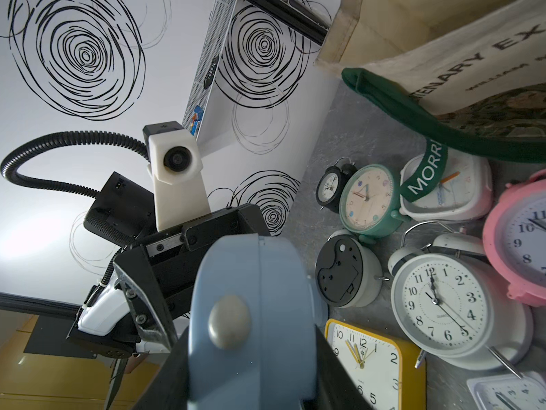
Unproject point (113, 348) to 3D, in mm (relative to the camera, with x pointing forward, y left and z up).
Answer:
(392, 294, -245)

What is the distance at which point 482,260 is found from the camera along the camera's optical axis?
0.887ft

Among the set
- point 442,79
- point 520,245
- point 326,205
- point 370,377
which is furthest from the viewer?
point 326,205

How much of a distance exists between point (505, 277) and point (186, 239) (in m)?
0.302

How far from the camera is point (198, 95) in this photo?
0.580 metres

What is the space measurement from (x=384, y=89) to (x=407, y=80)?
1.9cm

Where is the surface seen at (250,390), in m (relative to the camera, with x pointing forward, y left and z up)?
(0.065, 0.007, -0.049)

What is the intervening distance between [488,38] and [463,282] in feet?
0.709

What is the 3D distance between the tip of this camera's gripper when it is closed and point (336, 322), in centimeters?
36.5

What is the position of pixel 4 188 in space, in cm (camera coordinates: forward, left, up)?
(56.3, 74.9, 4.2)

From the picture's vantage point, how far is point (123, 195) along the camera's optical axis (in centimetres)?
22.1

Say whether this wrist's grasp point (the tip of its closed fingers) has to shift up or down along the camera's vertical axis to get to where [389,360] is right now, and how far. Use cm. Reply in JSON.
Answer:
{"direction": "down", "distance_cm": 14.4}

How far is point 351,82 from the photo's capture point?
24.0 cm

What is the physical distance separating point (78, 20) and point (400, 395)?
95.1 centimetres

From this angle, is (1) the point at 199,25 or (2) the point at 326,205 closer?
(2) the point at 326,205

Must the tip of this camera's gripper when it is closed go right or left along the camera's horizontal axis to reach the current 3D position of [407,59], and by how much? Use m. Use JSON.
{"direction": "right", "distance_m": 0.109}

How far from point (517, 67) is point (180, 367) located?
28.9 cm

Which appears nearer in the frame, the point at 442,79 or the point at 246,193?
the point at 442,79

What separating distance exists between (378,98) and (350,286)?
270 millimetres

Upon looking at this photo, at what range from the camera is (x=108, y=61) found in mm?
573

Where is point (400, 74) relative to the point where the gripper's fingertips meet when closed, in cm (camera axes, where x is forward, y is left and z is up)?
(11.2, -11.6, 15.4)

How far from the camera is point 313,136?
0.795m

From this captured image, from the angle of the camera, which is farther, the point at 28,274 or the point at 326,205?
the point at 28,274

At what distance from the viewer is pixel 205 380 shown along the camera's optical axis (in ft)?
0.212

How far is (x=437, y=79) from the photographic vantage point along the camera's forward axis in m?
0.209

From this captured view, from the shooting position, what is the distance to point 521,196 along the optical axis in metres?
0.251

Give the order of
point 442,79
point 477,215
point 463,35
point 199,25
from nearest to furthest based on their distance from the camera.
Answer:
point 463,35 < point 442,79 < point 477,215 < point 199,25
